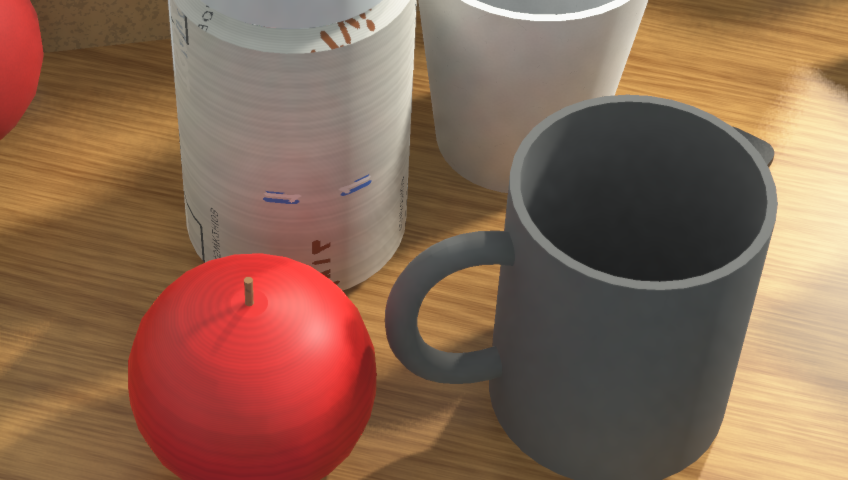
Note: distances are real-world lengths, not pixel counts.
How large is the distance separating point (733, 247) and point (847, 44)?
184 mm

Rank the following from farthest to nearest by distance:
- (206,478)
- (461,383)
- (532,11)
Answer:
1. (532,11)
2. (461,383)
3. (206,478)

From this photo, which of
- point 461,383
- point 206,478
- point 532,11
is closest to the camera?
point 206,478

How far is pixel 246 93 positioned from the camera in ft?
1.835

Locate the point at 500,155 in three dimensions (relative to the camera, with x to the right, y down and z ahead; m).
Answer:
(0.027, -0.029, 0.654)

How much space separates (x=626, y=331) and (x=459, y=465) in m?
0.088

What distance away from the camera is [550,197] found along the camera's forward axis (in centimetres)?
58.7

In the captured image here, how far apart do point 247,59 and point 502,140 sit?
0.127 metres

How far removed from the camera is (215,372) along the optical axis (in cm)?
53.3

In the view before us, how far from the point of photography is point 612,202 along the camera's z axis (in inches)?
23.65

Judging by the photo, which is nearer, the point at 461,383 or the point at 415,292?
the point at 415,292

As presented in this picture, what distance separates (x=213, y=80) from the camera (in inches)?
22.15

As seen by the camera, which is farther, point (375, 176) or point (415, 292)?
point (375, 176)

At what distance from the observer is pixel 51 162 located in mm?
673

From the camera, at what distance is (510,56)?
609 millimetres

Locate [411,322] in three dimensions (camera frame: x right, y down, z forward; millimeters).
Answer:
(-4, 25, 559)

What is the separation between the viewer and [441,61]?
2.081ft

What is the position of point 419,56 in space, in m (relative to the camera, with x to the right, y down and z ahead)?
(-0.002, -0.070, 0.717)

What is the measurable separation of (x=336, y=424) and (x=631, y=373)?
0.286 feet

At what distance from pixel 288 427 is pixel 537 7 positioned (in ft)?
0.716

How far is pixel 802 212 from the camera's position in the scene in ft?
2.200

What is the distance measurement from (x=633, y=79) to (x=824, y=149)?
76 millimetres

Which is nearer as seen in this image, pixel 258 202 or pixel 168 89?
pixel 258 202
